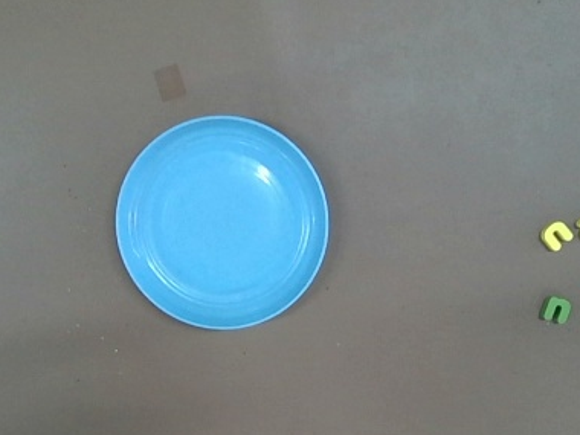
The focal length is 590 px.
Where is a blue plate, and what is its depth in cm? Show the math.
Location: (220, 200)
Endpoints: (222, 116), (222, 328)
Span in the image = 328 − 116 = 212 px
Real span ≈ 19.7 cm
Depth = focal length × real span ÷ span in the image = 590 × 19.7 ÷ 212 = 54.8 cm
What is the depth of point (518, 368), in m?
0.59
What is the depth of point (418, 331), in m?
0.59
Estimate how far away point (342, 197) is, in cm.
56.5
